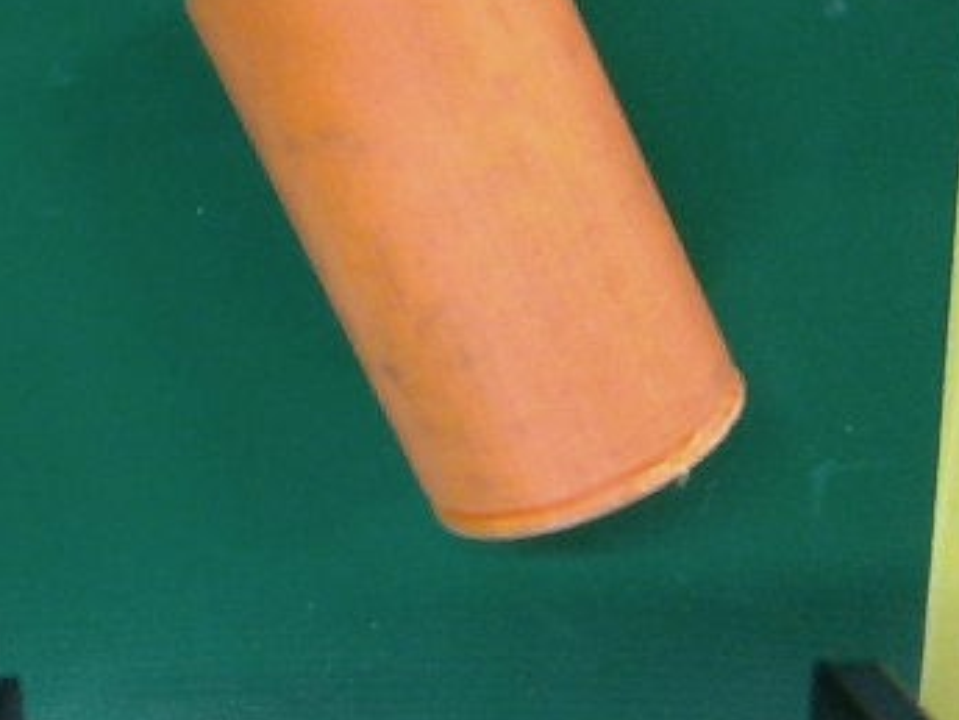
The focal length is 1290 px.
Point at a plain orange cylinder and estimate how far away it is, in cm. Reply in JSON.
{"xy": [398, 45], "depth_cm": 15.2}
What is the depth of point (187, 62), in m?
0.188
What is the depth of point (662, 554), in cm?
20.0
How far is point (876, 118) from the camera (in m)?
0.185
